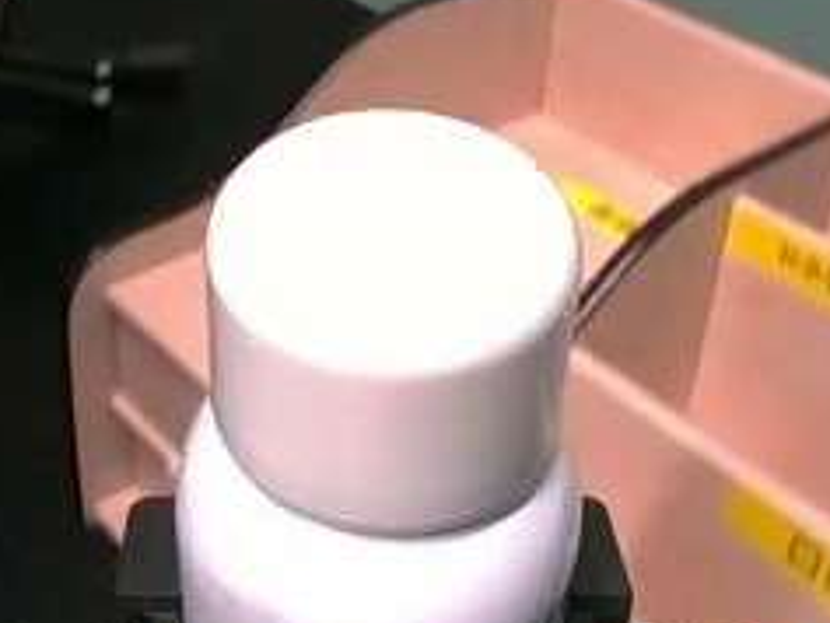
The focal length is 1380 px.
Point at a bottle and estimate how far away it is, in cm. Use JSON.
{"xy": [376, 481], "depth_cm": 11.8}
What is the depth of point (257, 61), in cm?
67.4
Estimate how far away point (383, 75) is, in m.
0.410
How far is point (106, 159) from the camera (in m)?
0.590
